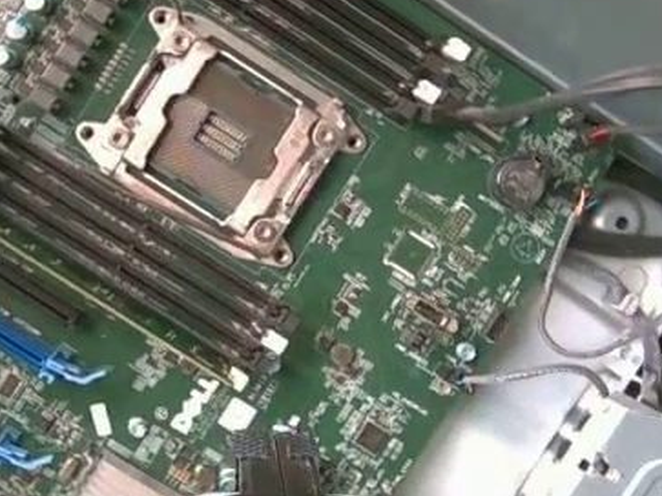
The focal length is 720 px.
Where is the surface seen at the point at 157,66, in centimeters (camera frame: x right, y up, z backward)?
(-7.0, 7.4, -28.3)

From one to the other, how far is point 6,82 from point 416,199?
0.578 ft

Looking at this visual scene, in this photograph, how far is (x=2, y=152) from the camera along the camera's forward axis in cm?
27.5

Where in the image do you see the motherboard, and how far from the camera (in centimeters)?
[103,223], 28.3 centimeters

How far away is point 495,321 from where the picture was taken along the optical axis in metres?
0.316

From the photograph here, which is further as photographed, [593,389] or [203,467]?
[593,389]

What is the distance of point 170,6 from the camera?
284mm

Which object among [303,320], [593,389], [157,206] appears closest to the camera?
[157,206]

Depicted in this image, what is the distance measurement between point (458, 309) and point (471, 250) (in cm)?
2.5

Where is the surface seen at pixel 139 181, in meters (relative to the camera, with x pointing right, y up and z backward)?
(-0.078, 0.027, -0.287)

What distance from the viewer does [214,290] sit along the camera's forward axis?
29.2 cm

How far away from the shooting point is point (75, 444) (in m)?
0.294

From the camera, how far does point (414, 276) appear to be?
0.309 m

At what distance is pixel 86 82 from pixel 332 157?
0.106 meters

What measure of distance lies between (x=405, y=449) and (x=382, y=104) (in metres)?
0.145

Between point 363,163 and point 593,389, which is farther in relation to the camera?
point 593,389

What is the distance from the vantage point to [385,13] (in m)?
0.294

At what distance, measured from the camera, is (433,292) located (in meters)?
0.311

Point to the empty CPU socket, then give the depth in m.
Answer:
[216,134], 0.289 m
